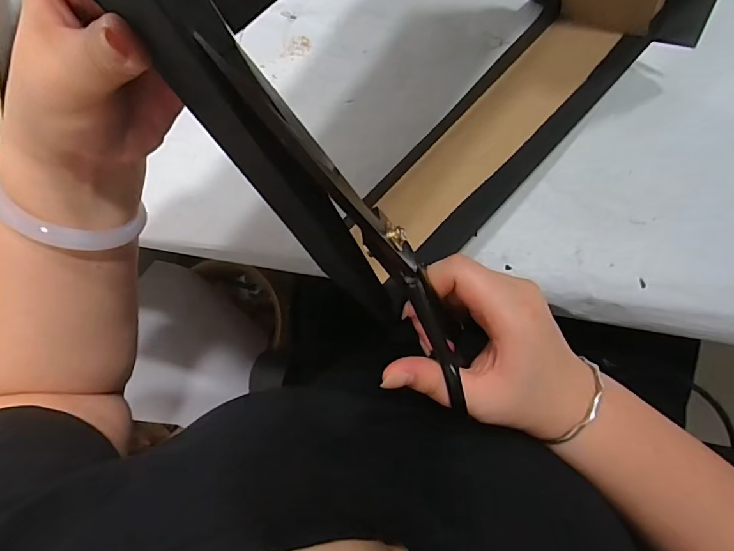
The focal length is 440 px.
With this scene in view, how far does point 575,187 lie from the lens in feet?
1.25

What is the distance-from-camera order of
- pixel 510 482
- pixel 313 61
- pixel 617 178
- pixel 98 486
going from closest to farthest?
1. pixel 98 486
2. pixel 510 482
3. pixel 617 178
4. pixel 313 61

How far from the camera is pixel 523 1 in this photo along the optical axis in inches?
15.25

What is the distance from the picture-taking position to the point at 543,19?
0.35 m

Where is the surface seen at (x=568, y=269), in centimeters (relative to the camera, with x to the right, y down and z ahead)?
(17.1, -0.5, 37.8)

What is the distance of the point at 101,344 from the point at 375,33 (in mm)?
347

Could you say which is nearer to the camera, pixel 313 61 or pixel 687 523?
pixel 687 523

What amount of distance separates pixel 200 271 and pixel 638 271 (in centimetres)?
81.3

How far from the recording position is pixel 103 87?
184 millimetres

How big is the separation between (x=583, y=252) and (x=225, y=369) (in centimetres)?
61.5

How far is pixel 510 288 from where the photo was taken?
251 millimetres

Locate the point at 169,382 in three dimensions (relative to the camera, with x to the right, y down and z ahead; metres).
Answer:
(-0.329, 0.178, 0.721)

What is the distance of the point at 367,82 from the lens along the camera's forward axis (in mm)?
405

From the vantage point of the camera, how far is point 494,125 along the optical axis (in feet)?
1.13

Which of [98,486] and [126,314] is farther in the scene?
[126,314]

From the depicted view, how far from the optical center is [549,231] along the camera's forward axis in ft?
1.25

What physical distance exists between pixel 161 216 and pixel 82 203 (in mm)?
191

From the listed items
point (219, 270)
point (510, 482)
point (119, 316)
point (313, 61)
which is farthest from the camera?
point (219, 270)

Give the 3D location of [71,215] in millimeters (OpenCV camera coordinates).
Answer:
(-174, -35, 253)

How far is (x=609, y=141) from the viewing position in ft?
1.22

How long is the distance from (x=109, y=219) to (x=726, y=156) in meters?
0.46

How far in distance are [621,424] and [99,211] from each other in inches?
13.76
